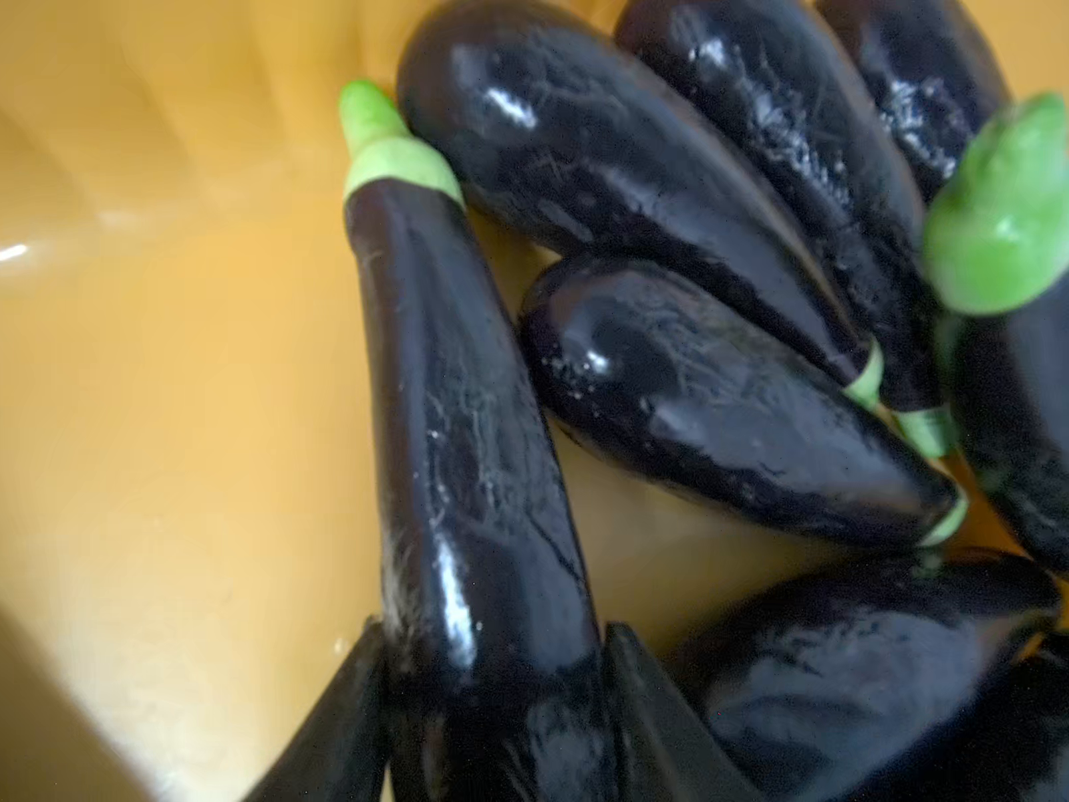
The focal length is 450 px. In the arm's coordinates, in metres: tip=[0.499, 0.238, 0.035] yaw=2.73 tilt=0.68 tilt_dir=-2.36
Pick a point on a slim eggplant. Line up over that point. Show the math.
Slim eggplant: at (753, 59)
Where the gripper would land: (491, 654)
Error right in the image ≈ 0.051 m
Error up in the image ≈ 0.120 m
Image right, in the arm's axes = (cos(yaw), sin(yaw)) = (cos(2.73), sin(2.73)) = (-0.916, 0.400)
Image up, in the arm's axes = (-sin(yaw), cos(yaw)) = (-0.400, -0.916)
Move = error right · image right + error up · image up = 0.051 · (-0.916, 0.400) + 0.120 · (-0.400, -0.916) = (-0.095, -0.090) m
New position = tip + move = (0.499, 0.238) + (-0.095, -0.090) = (0.404, 0.148) m
Distance to move = √((-0.095)² + (-0.090)²) = 0.131 m
Lined up before the move (within 0.02 m)? 0.131 ≥ 0.02, so no
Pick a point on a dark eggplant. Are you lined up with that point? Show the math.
Dark eggplant: at (838, 678)
Where the gripper would land: (491, 654)
Error right in the image ≈ 0.067 m
Error up in the image ≈ -0.003 m
Image right, in the arm's axes = (cos(yaw), sin(yaw)) = (cos(2.73), sin(2.73)) = (-0.916, 0.400)
Image up, in the arm's axes = (-sin(yaw), cos(yaw)) = (-0.400, -0.916)
Move = error right · image right + error up · image up = 0.067 · (-0.916, 0.400) + (-0.003) · (-0.400, -0.916) = (-0.060, 0.030) m
New position = tip + move = (0.499, 0.238) + (-0.060, 0.030) = (0.439, 0.268) m
Distance to move = √((-0.060)² + 0.030²) = 0.067 m
Lined up (within 0.02 m)? 0.067 ≥ 0.02, so no
